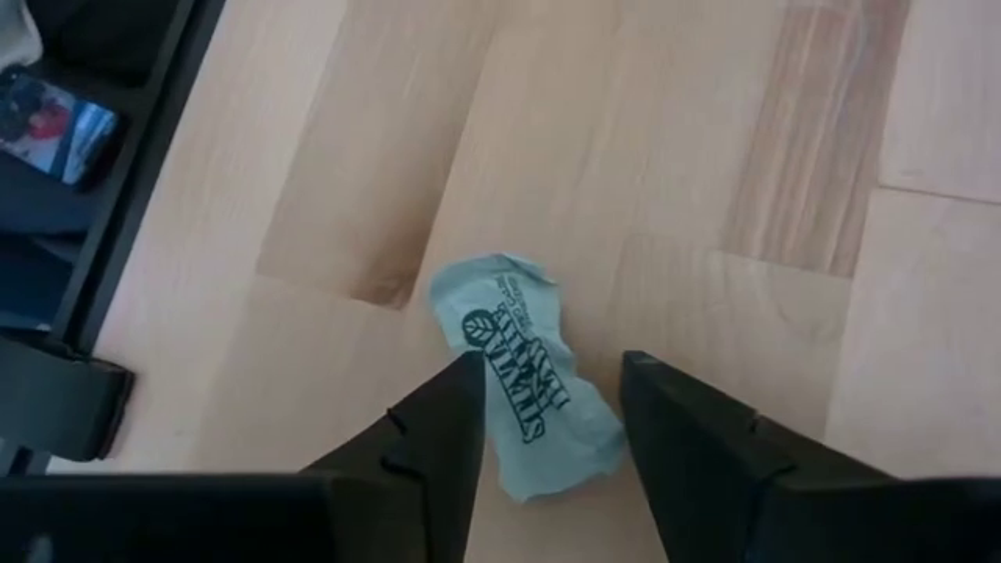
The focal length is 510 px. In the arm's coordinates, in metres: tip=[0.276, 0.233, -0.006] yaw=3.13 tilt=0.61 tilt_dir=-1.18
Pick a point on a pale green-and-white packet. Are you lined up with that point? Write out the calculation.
Pale green-and-white packet: at (524, 383)
Spot straight below the gripper: (553, 371)
Offset right in the image ≈ -0.007 m
Offset up in the image ≈ -0.002 m
Image right, in the arm's axes = (cos(yaw), sin(yaw)) = (cos(3.13), sin(3.13)) = (-1.000, 0.012)
Image up, in the arm's axes = (-sin(yaw), cos(yaw)) = (-0.012, -1.000)
Move = offset right × image right + offset up × image up = -0.007 × (-1.000, 0.012) + (-0.002) × (-0.012, -1.000) = (0.007, 0.002) m
New position = tip + move = (0.276, 0.233) + (0.007, 0.002) = (0.283, 0.235) m
Length of the move = √(0.007² + 0.002²) = 0.007 m
Lined up (within 0.02 m)? 0.007 < 0.02, so yes
